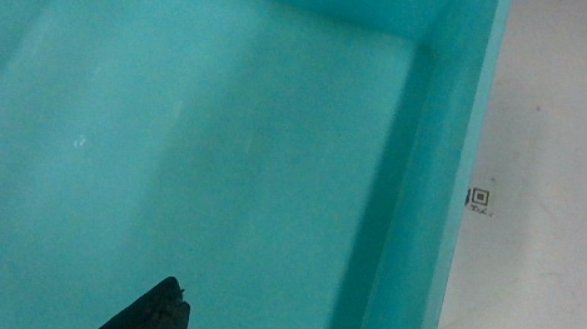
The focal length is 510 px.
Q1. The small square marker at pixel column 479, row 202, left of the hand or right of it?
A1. My answer: right.

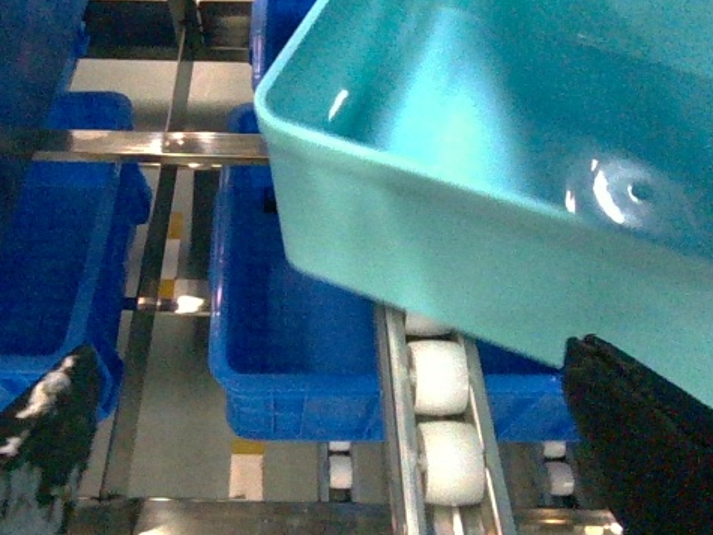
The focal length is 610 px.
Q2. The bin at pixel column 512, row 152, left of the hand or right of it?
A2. My answer: right.

